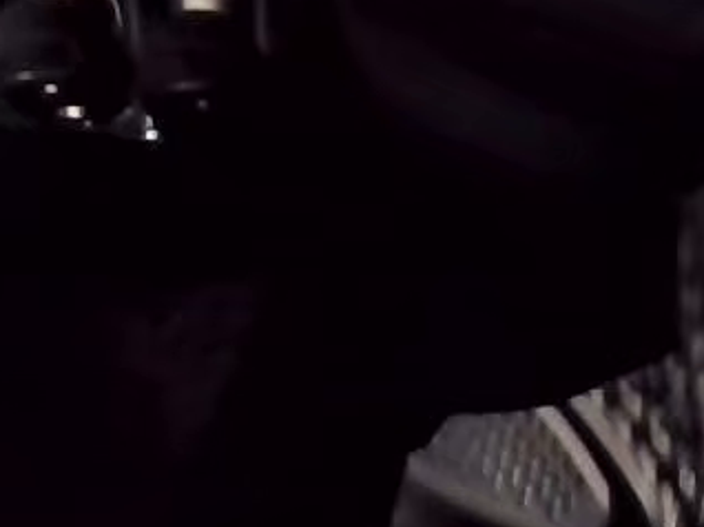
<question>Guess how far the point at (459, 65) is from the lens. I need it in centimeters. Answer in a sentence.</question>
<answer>The point at (459, 65) sits about 6.0 cm away.</answer>
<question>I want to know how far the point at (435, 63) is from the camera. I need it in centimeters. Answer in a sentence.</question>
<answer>The depth is 6.0 cm.</answer>
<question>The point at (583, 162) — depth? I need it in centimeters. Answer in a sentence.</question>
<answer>It's roughly 6.4 cm from the lens.</answer>
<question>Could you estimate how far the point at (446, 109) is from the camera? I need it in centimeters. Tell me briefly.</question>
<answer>Maybe 6.3 cm.</answer>
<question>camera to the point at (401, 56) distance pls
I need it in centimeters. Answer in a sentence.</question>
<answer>The camera is 6.1 cm from the point at (401, 56).</answer>
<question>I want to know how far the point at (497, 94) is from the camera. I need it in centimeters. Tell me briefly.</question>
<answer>Around 6.1 cm.</answer>
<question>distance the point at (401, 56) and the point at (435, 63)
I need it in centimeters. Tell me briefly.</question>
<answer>~0.3 cm</answer>
